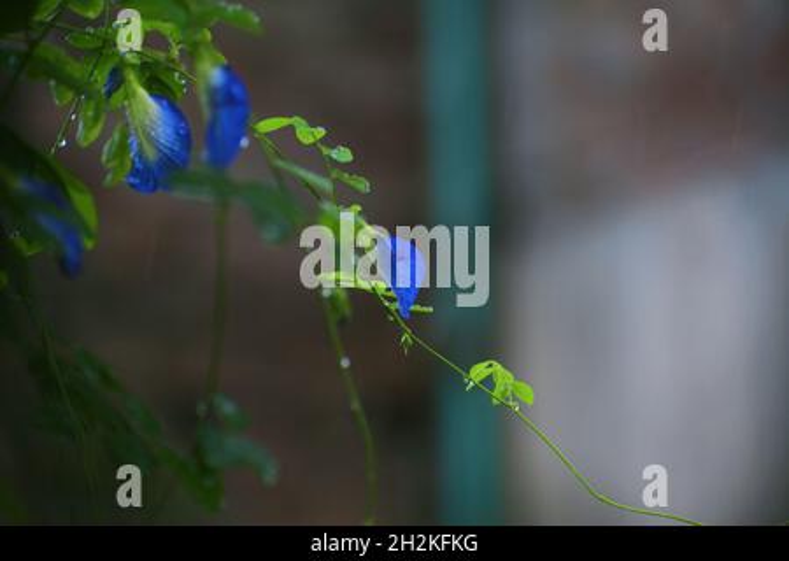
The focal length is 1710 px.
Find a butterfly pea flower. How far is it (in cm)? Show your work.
Location: (155, 137)
Opposite edges: (130, 72), (160, 188)
Apparent size = √((160 - 130)² + (188 - 72)²) = 120 px
True size ≈ 4.9 cm
Distance from the camera = focal length × true size / apparent size = 1710 × 4.9 / 120 = 69.8 cm
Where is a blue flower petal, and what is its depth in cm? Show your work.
Location: (225, 118)
Opposite edges: (221, 167), (228, 67)
Apparent size = √((228 - 221)² + (167 - 67)²) = 100 px
True size ≈ 3.6 cm
Distance from the camera = focal length × true size / apparent size = 1710 × 3.6 / 100 = 61.6 cm
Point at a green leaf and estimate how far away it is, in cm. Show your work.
Location: (116, 155)
Opposite edges: (113, 184), (123, 121)
Apparent size = √((123 - 113)² + (184 - 121)²) = 64 px
True size ≈ 2.8 cm
Distance from the camera = focal length × true size / apparent size = 1710 × 2.8 / 64 = 74.8 cm
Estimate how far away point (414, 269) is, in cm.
69.6
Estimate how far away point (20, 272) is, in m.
0.668
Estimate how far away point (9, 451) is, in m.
0.689
